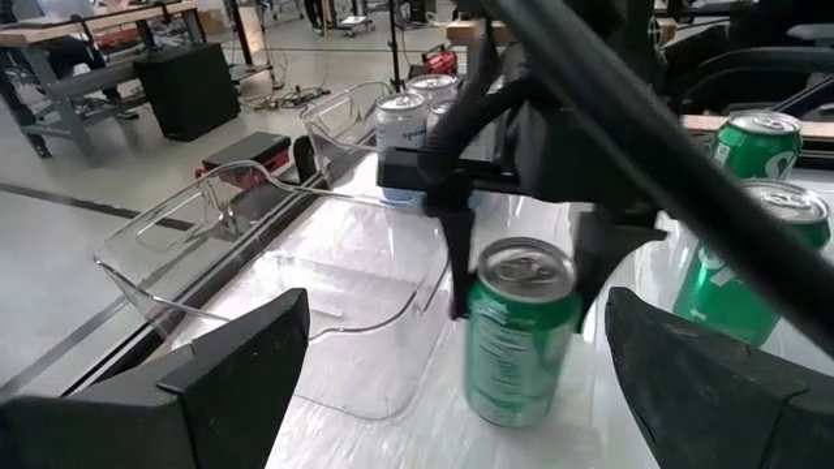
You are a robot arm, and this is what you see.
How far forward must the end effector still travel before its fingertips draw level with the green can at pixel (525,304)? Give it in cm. I'd say 9.1cm.
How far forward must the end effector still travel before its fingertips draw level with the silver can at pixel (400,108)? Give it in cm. I'd say 39.1cm.
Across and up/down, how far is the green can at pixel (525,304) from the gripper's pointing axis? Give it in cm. Shift 4.3cm to the right and 4.8cm down.
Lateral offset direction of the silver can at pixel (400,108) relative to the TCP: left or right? left
